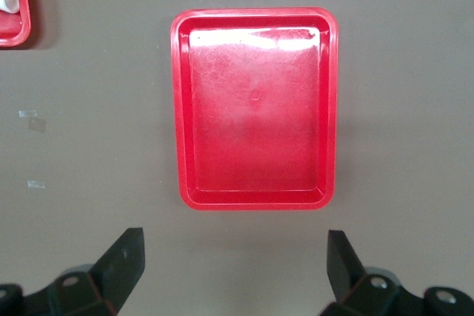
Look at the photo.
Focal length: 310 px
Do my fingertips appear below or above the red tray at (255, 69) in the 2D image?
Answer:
below
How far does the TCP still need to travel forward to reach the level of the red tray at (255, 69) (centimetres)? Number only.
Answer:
37.7
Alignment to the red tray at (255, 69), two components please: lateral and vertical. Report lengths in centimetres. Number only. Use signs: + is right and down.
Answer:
(0.6, -10.8)
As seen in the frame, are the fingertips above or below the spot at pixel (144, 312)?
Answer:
above
